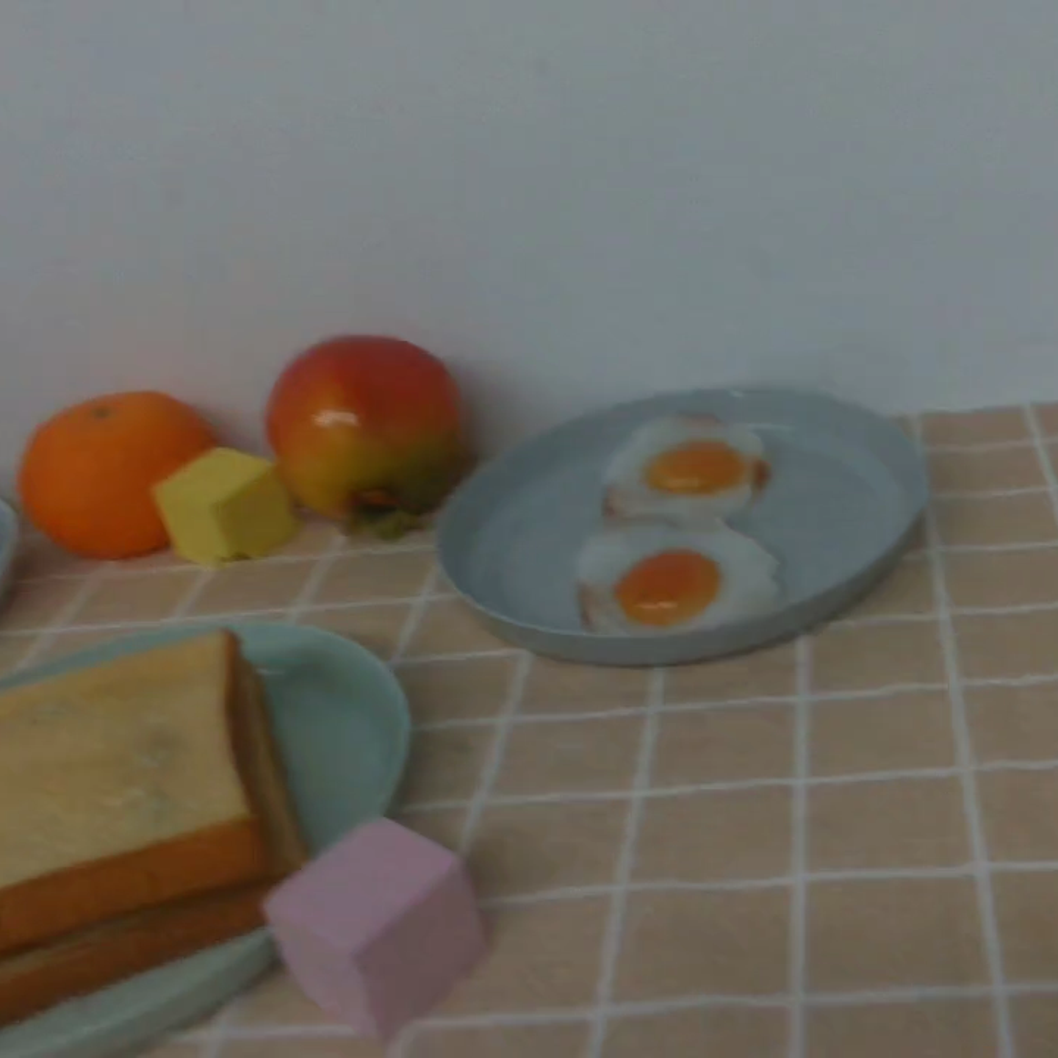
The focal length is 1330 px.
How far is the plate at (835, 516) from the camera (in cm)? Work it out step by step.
True span ~ 18.4 cm
Edges: (446, 571), (927, 481)
Span in the image = sqrt((927 - 446)**2 + (571 - 481)**2) = 489 px
Distance from the camera = focal length * true span / span in the image = 1330 * 18.4 / 489 = 50.0 cm
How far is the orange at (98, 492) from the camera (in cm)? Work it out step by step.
True span ~ 7.2 cm
Edges: (71, 550), (147, 390)
Span in the image = sqrt((147 - 71)**2 + (550 - 390)**2) = 177 px
Distance from the camera = focal length * true span / span in the image = 1330 * 7.2 / 177 = 54.1 cm
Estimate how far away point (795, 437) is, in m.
0.564
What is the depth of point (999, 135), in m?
0.520
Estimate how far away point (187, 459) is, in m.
0.554
